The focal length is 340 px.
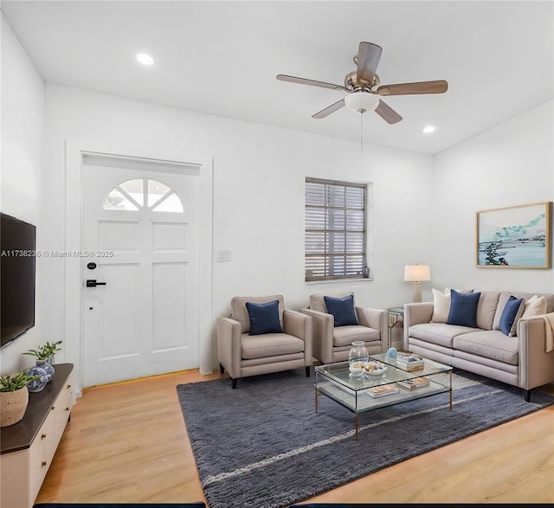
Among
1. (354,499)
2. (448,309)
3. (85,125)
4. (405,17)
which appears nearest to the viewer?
(354,499)

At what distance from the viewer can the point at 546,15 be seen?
253 centimetres

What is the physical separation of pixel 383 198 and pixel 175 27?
3361mm

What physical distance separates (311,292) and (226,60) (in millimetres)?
2689

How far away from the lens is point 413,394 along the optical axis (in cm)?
255

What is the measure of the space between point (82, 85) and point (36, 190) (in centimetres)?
107

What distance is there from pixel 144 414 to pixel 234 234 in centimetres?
195

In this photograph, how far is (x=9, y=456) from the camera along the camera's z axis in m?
1.54

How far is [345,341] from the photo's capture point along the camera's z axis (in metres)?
3.68

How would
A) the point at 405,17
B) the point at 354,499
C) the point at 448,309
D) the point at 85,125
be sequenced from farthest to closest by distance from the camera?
the point at 448,309
the point at 85,125
the point at 405,17
the point at 354,499

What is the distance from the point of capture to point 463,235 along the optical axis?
15.4ft

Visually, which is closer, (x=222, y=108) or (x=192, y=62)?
(x=192, y=62)

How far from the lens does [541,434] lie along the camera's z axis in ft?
7.90

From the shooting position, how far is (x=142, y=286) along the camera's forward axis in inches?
138

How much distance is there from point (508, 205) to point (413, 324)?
186 centimetres

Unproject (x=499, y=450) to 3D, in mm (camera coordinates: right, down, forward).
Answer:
(1443, 1277, 2217)

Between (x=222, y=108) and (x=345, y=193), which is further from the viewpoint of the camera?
(x=345, y=193)

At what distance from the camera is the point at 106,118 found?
326cm

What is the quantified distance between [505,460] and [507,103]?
11.8ft

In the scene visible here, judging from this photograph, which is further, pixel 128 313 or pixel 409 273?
pixel 409 273

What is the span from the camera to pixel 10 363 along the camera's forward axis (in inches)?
88.1

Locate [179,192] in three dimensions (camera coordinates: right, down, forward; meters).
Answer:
(-1.05, -0.66, 3.67)

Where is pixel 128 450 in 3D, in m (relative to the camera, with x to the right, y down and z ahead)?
(-0.97, 1.29, 2.23)
